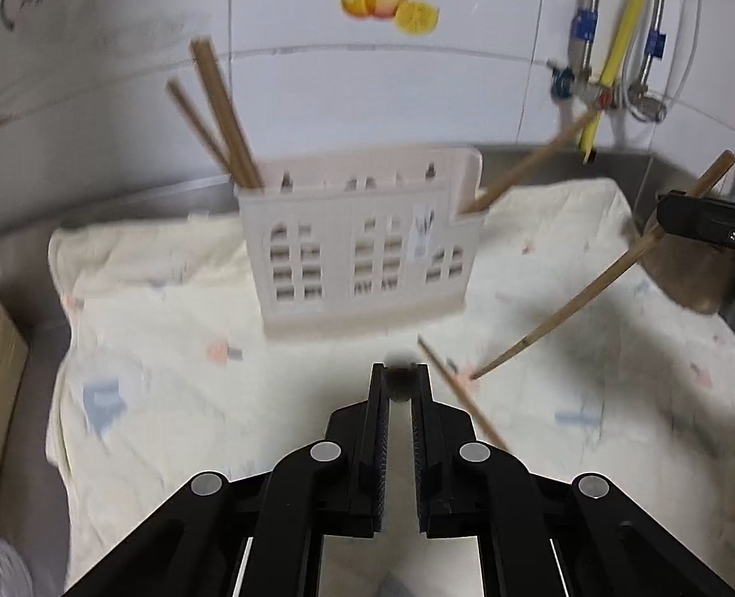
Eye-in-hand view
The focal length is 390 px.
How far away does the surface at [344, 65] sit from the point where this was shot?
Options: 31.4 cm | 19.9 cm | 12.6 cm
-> 31.4 cm
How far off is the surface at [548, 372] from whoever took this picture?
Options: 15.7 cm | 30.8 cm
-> 30.8 cm
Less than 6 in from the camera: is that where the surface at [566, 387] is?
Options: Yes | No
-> No
